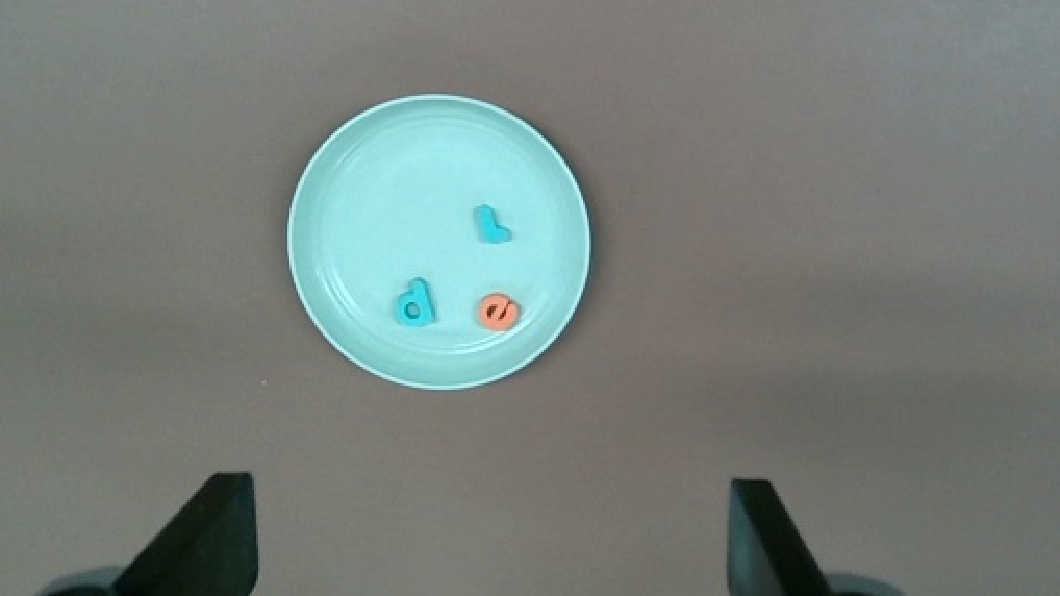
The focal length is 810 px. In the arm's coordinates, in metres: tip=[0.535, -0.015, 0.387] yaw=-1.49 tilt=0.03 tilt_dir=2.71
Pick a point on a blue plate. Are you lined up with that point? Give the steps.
Blue plate: at (434, 209)
Where the gripper would land: (540, 211)
Gap right in the picture ≈ -0.072 m
Gap up in the picture ≈ 0.002 m
Picture right, in the arm's axes = (cos(yaw), sin(yaw)) = (cos(-1.49), sin(-1.49)) = (0.081, -0.997)
Picture up, in the arm's axes = (-sin(yaw), cos(yaw)) = (0.997, 0.081)
Move = gap right · picture right + gap up · picture up = -0.072 · (0.081, -0.997) + 0.002 · (0.997, 0.081) = (-0.004, 0.072) m
New position = tip + move = (0.535, -0.015) + (-0.004, 0.072) = (0.531, 0.057) m
Distance to move = √((-0.004)² + 0.072²) = 0.072 m
Lined up (within 0.02 m)? 0.072 ≥ 0.02, so no
